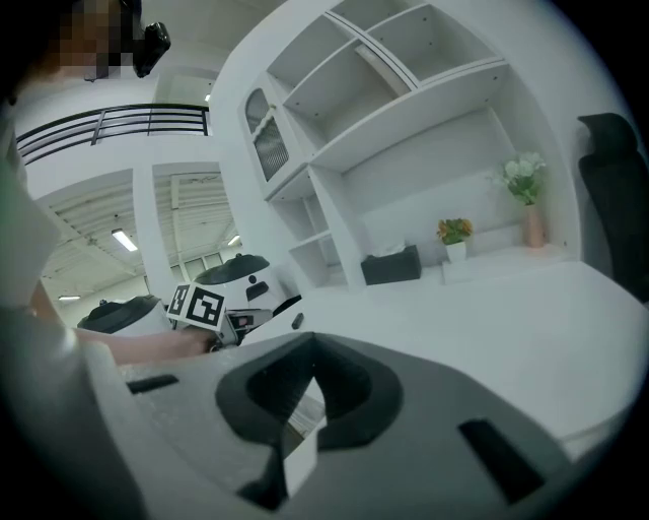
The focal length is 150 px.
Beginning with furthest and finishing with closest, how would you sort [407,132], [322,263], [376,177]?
[322,263] > [376,177] > [407,132]

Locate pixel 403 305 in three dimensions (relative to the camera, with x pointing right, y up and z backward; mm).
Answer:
(231, -121, -365)

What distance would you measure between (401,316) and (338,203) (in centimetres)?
44.3

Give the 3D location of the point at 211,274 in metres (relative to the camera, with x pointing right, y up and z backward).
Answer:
(-0.615, -0.090, -0.799)

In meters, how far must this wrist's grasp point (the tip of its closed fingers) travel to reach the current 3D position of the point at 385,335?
0.257

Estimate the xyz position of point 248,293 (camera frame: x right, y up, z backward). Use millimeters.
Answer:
(-397, -199, -855)

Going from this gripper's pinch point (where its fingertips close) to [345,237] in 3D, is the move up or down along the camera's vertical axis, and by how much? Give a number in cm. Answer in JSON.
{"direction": "up", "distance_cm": 13.6}

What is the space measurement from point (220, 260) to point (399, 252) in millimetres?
5182

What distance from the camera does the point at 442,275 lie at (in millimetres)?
408

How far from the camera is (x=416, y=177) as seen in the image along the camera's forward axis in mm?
482

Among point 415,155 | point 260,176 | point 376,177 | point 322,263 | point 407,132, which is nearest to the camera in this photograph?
point 407,132

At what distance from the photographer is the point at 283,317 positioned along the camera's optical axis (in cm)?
57.7

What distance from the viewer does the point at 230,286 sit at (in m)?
0.793

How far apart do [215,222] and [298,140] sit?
399.1 centimetres

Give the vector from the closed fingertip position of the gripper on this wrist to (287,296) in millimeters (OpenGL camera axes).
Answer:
(-232, -253, -1142)

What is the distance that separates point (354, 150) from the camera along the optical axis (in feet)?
1.573

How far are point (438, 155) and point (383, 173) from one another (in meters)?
0.223

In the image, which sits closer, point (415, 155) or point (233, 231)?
point (415, 155)

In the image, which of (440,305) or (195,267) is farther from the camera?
(195,267)

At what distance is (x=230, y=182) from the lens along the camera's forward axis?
1.362 meters

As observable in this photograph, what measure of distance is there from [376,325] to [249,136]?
3.136 ft

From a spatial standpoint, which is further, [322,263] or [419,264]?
[322,263]

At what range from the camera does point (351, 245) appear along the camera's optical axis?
57.8 cm

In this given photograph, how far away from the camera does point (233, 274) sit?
0.823 meters

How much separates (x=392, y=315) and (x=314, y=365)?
31.3 centimetres

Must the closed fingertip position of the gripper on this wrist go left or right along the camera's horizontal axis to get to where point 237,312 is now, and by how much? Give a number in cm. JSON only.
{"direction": "left", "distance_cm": 13.6}

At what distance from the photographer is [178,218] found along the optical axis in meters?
2.468
